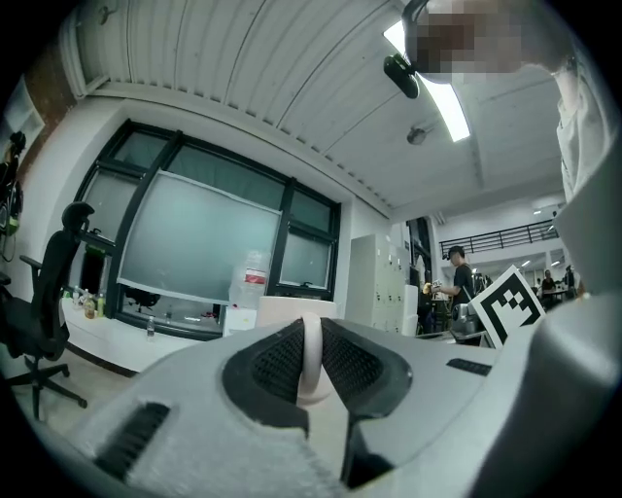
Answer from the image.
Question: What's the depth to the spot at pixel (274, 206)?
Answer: approximately 6.4 feet

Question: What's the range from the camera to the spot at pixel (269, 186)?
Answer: approximately 6.4 feet

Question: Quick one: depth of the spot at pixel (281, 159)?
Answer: approximately 5.6 feet

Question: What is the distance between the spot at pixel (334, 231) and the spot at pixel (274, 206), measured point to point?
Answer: approximately 3.4 feet

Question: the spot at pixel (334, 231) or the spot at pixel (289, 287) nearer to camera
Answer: the spot at pixel (289, 287)

